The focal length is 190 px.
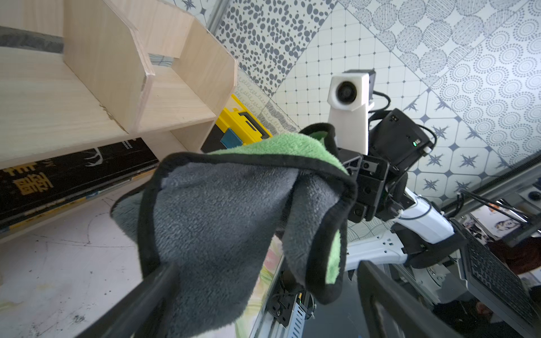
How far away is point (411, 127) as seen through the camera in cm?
24.5

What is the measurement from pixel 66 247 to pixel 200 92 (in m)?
0.361

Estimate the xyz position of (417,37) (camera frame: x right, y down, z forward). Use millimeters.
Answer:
(427, -340, 537)

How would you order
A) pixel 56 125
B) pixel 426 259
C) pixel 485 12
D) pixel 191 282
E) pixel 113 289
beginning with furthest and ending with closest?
1. pixel 485 12
2. pixel 426 259
3. pixel 113 289
4. pixel 56 125
5. pixel 191 282

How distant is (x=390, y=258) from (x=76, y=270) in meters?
0.631

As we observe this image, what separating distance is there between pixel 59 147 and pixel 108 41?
12.4 centimetres

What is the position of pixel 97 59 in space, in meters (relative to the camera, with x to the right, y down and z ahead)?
(-0.212, -0.123, 0.236)

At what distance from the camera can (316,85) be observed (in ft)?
2.194

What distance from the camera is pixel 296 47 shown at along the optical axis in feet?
2.159

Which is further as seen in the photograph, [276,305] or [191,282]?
[276,305]

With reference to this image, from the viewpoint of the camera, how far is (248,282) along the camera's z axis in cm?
10.4

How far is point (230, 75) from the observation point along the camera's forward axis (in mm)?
382

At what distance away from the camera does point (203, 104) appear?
0.417 m

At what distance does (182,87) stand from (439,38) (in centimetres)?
68.6

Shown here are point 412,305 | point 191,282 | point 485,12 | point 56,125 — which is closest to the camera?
point 412,305

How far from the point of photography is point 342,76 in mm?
190

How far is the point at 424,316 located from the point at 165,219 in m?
0.107

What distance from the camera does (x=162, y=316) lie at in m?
0.080

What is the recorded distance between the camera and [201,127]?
1.452ft

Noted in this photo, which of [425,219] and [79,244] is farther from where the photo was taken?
[425,219]

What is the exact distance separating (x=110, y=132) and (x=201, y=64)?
23.3 centimetres

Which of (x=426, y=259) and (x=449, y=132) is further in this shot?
(x=449, y=132)

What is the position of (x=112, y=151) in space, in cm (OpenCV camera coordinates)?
(-27.5, -2.3, 33.6)
